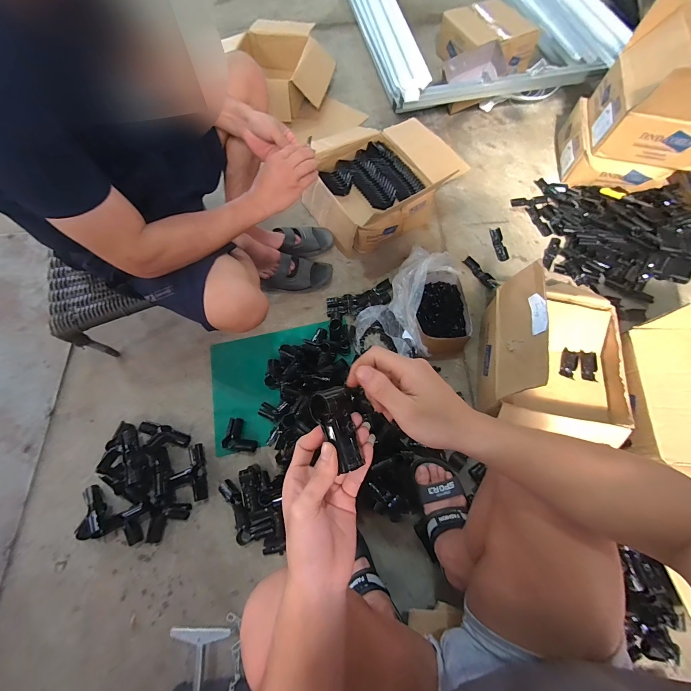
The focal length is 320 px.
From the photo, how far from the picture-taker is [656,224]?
944 millimetres

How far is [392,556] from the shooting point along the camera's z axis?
71.5cm

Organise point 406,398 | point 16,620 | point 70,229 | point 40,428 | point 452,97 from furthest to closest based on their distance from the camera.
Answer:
point 452,97, point 40,428, point 16,620, point 70,229, point 406,398

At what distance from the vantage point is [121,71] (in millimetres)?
465

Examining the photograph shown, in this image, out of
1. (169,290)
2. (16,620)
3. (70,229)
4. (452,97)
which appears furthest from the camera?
(452,97)

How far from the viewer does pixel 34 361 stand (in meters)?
0.90

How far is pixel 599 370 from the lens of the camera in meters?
0.76

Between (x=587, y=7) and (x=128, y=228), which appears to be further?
(x=587, y=7)

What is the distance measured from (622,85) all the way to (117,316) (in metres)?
1.51

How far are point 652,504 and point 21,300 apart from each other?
149.4 cm

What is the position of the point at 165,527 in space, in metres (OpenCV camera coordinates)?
(-0.418, 0.423, 0.732)

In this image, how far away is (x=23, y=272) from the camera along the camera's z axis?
1024 mm

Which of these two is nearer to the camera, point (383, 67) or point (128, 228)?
point (128, 228)

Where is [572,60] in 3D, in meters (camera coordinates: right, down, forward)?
(0.885, -1.113, 1.240)

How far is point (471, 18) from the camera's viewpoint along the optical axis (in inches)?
48.61

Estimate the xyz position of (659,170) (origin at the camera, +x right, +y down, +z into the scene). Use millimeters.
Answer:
(961, -535, 971)

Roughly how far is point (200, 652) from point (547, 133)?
181.1 centimetres

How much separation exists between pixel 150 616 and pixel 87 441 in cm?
44.4

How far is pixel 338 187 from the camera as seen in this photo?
1.02 metres

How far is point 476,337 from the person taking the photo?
0.91 metres

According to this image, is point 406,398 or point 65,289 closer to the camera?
point 406,398

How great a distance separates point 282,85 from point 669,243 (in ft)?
4.47

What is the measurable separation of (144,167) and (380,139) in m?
0.73
